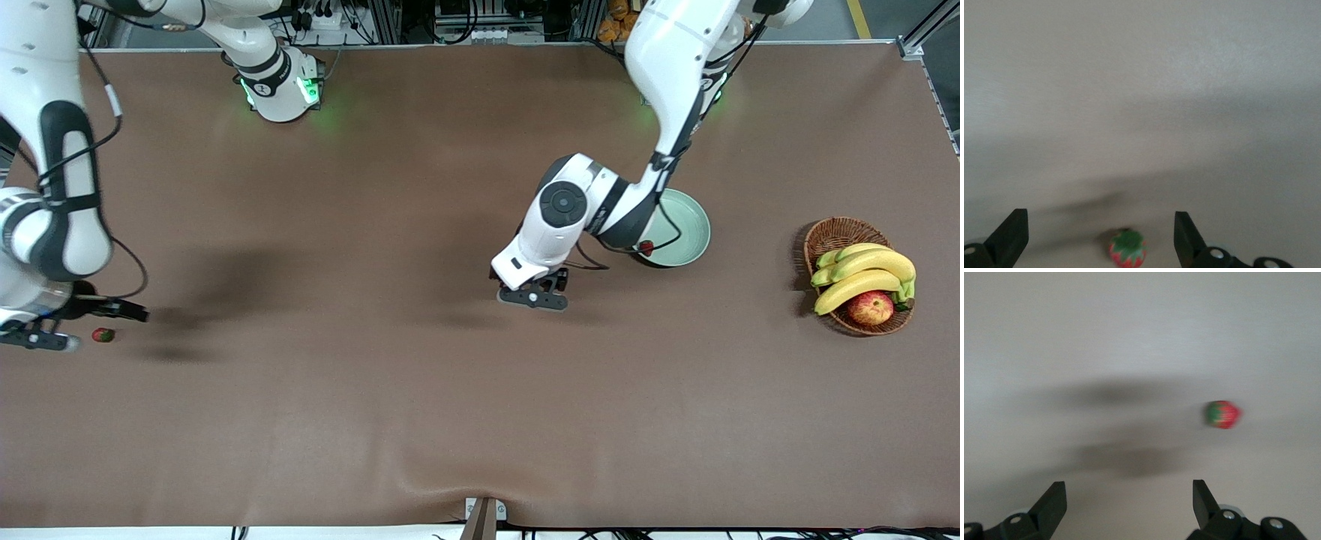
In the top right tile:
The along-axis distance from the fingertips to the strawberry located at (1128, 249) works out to 3.7 centimetres.
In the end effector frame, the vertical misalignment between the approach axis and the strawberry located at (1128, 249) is 3.8 centimetres down.
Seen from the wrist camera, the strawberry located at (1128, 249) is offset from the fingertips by 1.9 centimetres right.
